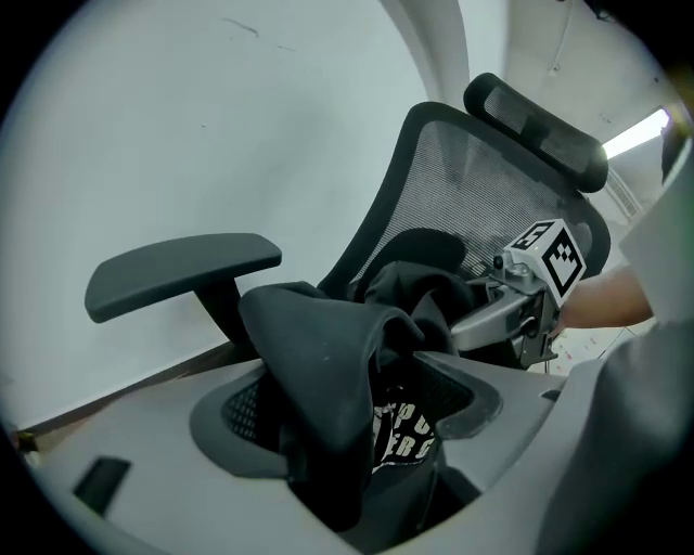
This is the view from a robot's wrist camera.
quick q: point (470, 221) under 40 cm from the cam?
yes

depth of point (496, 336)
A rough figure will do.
Depth: 11 cm.

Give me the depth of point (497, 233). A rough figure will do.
The depth is 23 cm.

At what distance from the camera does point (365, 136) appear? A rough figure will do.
40 cm from the camera.

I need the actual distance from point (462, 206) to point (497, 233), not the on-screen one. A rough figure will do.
It comes to 8 cm.

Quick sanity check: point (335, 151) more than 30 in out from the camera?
no

